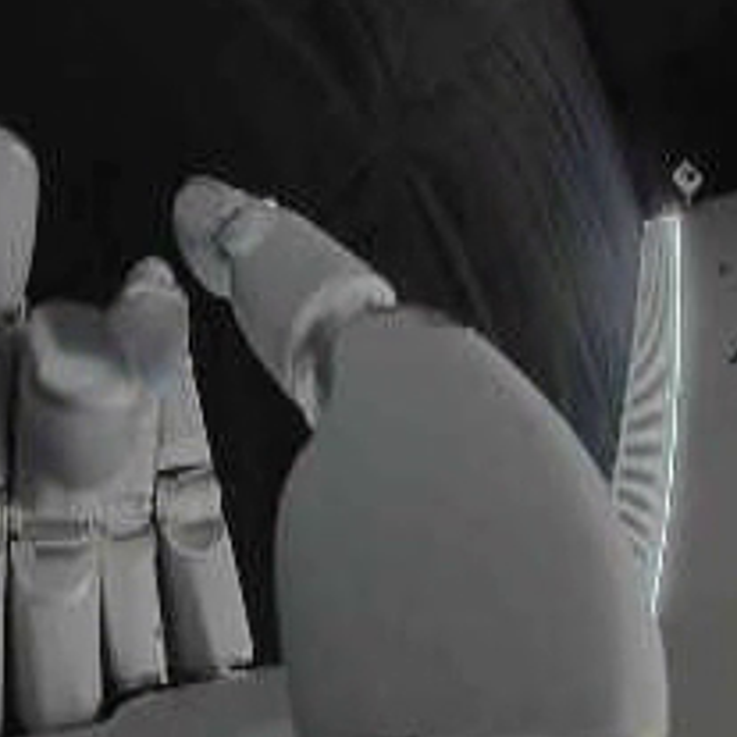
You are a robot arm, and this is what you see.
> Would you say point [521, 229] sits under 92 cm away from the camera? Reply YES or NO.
NO
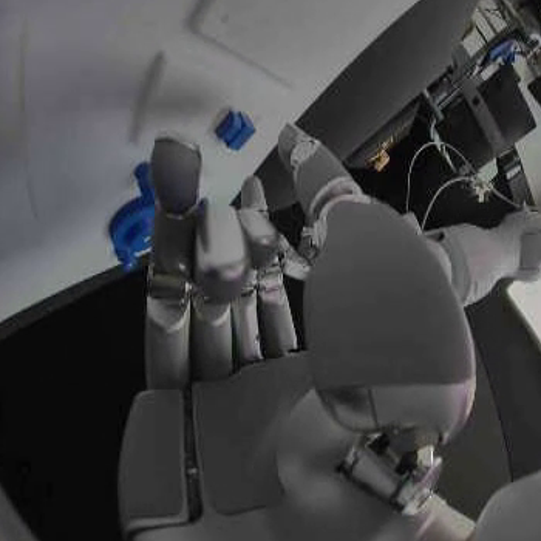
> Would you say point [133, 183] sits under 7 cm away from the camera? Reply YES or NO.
NO
